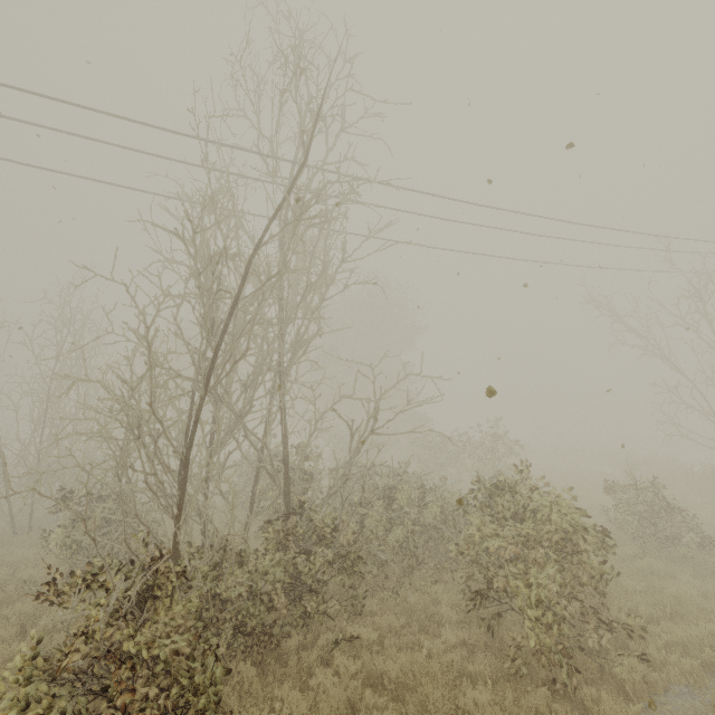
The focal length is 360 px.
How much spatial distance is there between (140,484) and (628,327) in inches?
1354

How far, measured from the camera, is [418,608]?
766cm

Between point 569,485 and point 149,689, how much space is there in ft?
71.3

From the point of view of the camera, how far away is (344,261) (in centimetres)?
903

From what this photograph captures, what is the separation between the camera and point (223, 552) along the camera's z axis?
677 cm

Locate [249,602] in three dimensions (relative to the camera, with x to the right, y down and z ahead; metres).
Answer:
(-1.90, 4.32, 6.30)

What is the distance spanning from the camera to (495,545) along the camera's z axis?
6.20 meters

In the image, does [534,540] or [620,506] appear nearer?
[534,540]

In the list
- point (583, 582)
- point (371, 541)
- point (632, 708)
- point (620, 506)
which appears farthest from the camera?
point (620, 506)

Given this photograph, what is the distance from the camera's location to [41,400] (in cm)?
1517

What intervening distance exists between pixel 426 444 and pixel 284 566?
55.4 ft

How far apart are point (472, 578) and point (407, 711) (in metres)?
2.95

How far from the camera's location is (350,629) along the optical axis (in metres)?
6.72

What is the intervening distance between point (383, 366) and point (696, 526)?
88.8 feet

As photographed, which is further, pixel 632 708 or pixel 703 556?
pixel 703 556

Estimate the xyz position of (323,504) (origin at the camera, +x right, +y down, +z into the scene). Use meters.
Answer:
(-0.77, 3.31, 8.05)

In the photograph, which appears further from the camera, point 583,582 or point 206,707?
point 583,582

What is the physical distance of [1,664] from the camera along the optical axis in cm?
615

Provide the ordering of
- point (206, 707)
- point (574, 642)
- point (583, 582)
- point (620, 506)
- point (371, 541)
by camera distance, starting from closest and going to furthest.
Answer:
point (206, 707), point (583, 582), point (574, 642), point (371, 541), point (620, 506)
